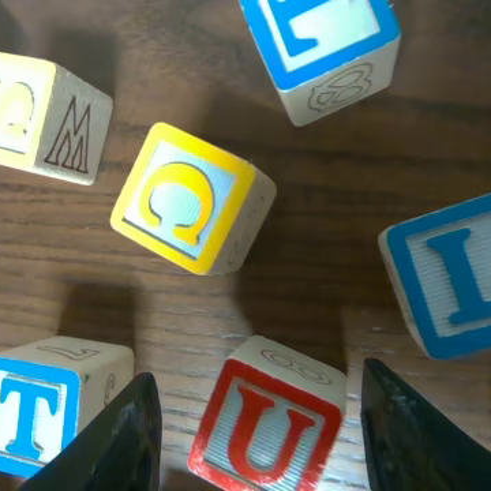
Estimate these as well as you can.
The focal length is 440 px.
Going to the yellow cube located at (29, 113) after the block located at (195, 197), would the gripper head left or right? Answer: left
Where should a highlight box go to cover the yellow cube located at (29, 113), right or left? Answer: left
